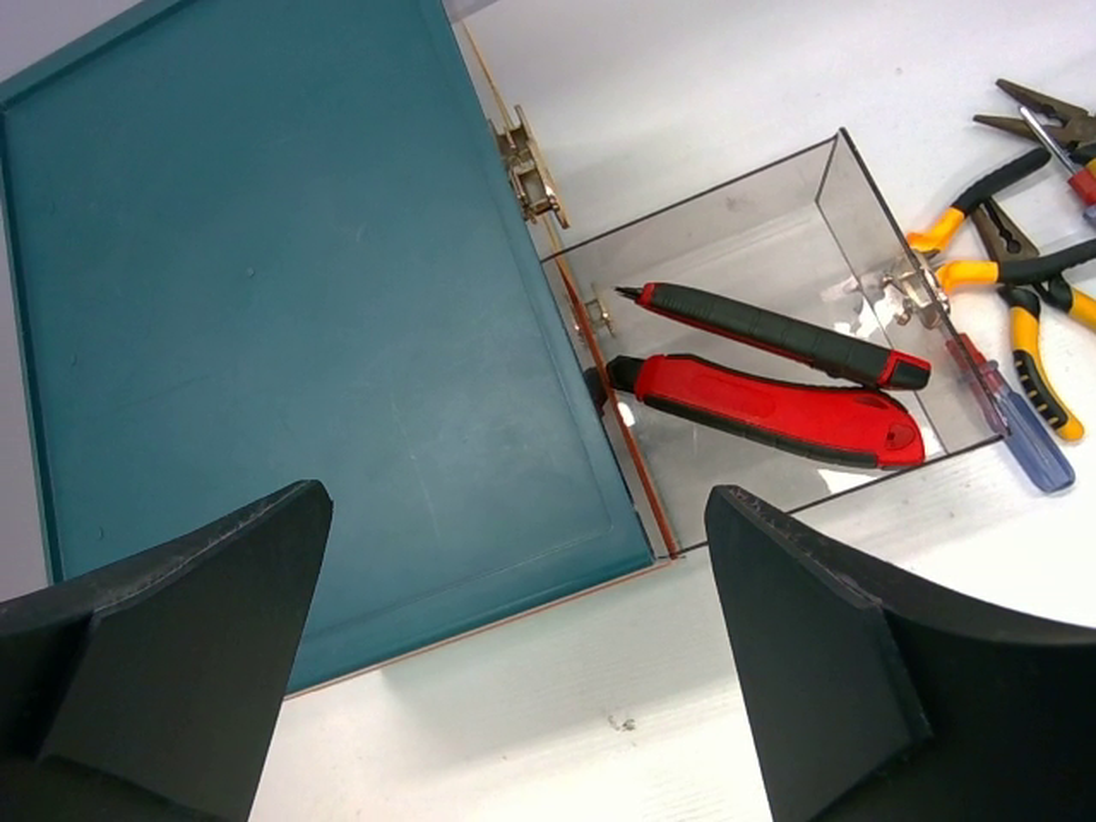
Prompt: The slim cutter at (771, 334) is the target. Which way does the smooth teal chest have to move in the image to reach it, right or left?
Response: right

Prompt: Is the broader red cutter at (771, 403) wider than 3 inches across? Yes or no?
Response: no

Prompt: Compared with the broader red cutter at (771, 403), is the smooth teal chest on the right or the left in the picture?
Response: left

